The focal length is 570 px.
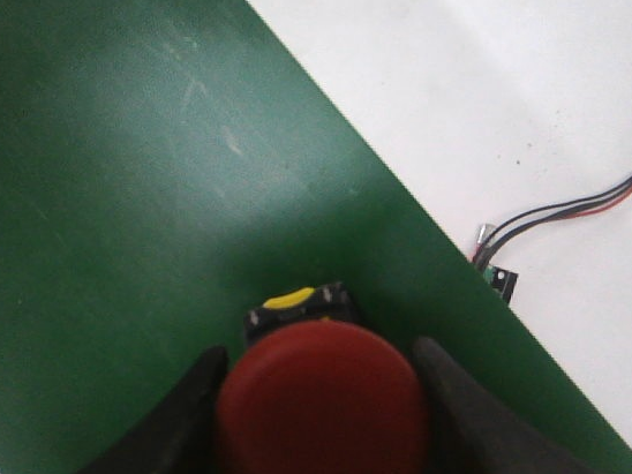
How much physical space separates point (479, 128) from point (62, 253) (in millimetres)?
170

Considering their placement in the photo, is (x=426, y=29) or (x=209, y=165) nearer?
(x=209, y=165)

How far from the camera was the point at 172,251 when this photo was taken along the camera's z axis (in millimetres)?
170

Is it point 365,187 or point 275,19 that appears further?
point 275,19

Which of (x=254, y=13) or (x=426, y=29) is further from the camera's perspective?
(x=426, y=29)

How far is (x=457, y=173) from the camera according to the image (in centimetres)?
24.2

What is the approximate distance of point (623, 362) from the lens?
24.4cm

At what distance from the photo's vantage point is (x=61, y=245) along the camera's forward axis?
0.560ft

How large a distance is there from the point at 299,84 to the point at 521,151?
0.118 m

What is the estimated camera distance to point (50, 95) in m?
0.170

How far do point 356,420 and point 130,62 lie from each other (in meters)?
0.129

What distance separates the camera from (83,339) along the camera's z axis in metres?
0.171

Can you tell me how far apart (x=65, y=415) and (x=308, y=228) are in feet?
0.301

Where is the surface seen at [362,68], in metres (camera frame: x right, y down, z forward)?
(0.020, -0.071, 0.241)

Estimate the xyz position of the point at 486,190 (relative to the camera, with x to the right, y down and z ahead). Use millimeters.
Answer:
(72, -20, 242)

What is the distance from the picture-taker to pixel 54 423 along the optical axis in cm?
17.1

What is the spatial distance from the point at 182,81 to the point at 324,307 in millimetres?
82

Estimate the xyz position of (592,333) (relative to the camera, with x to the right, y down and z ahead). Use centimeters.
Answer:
(11.7, 4.1, 24.4)

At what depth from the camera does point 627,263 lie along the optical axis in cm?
24.4

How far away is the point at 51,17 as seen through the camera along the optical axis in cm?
17.0
